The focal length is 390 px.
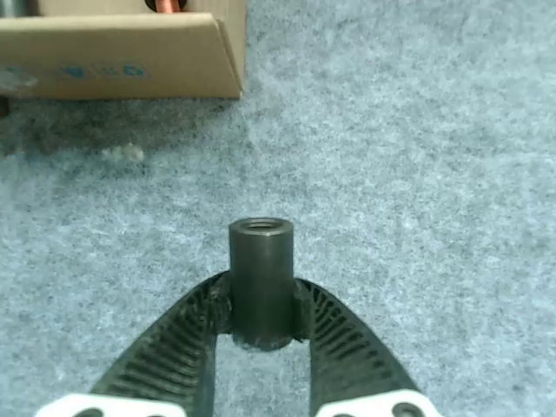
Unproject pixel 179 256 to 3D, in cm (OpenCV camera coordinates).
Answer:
(-4.5, 2.0, 16.2)

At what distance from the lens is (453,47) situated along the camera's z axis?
173mm

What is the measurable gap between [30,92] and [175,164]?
0.227 ft

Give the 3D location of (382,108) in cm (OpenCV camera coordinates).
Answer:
(4.1, -4.4, 17.0)

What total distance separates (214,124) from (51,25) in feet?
0.219

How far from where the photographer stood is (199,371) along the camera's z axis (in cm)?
8.4

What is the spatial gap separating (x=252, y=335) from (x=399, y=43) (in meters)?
0.140

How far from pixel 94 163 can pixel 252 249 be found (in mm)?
101

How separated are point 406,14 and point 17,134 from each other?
0.592 feet

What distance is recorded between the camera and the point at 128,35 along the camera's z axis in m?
0.128

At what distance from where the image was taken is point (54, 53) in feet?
0.450

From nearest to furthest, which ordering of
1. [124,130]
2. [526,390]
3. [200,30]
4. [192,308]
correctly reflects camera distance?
[192,308] → [200,30] → [526,390] → [124,130]

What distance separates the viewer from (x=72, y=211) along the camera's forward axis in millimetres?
167

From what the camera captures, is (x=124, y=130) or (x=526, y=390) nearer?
(x=526, y=390)

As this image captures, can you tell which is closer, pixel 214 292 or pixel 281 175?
pixel 214 292

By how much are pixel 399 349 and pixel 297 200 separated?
0.071m

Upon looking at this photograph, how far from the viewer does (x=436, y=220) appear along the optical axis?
0.161m

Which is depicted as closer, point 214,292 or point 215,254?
point 214,292

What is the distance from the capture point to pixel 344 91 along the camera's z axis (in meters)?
0.171

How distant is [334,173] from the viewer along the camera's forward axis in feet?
0.543

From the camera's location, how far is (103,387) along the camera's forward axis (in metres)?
0.076

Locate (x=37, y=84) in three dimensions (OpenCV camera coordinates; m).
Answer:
(-0.102, -0.050, 0.159)

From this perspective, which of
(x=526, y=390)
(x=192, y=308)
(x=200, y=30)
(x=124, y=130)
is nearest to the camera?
(x=192, y=308)
